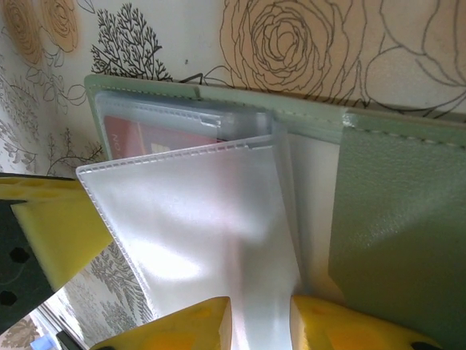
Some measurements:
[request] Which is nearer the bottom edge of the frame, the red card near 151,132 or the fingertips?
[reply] the fingertips
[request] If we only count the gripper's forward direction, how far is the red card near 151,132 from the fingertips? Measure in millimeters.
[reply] 20 mm
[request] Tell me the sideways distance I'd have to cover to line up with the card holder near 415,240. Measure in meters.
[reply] right by 0.030 m
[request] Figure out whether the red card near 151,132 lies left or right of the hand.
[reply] left
